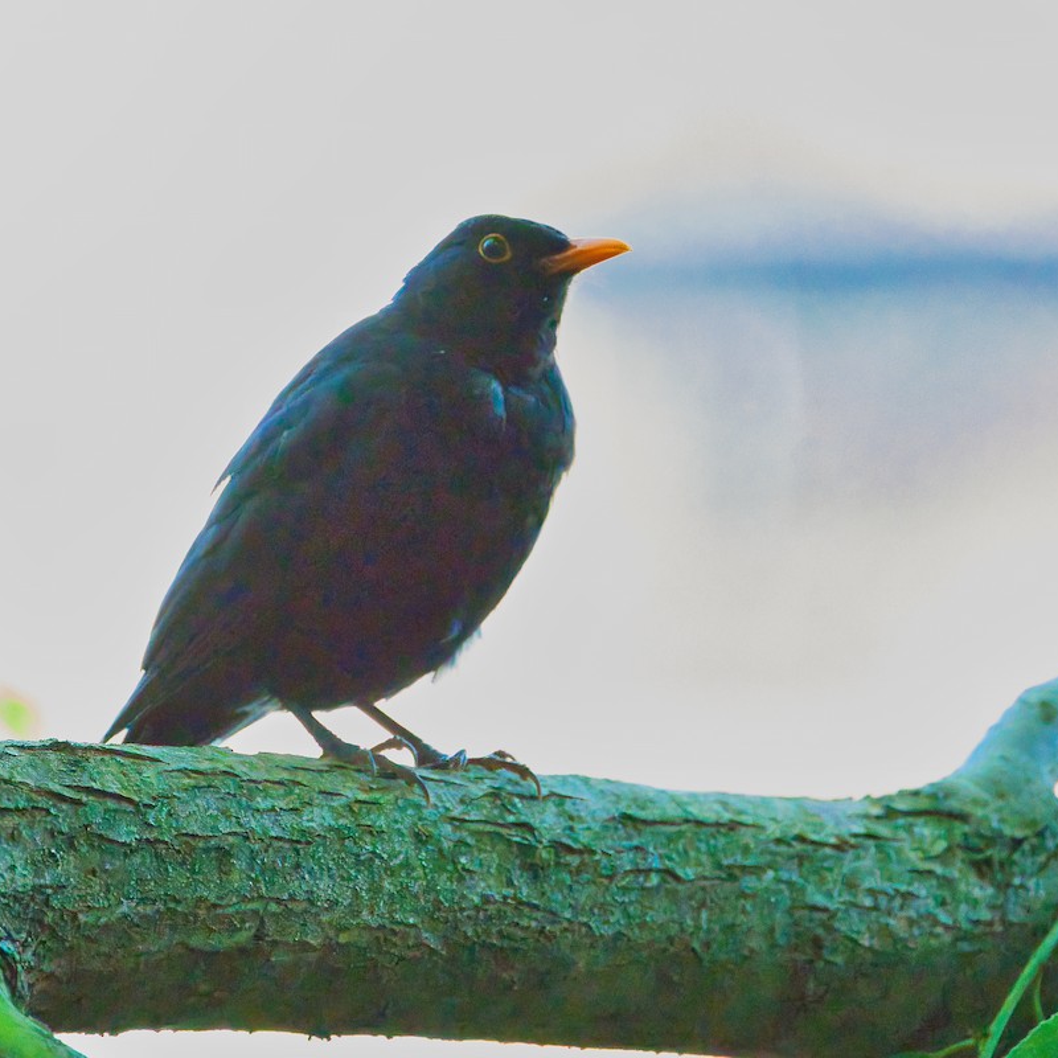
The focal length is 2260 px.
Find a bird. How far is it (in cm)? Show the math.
Pixel: (376, 505)
Opposite edges: (209, 742), (562, 233)
Apparent size = √((562 − 209)² + (742 − 233)²) = 619 px
True size ≈ 17.0 cm
Distance = focal length × true size ÷ apparent size = 2260 × 17.0 ÷ 619 = 62.1 cm
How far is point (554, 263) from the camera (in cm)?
68.5
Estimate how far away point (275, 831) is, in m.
0.478
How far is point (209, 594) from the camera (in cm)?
61.4
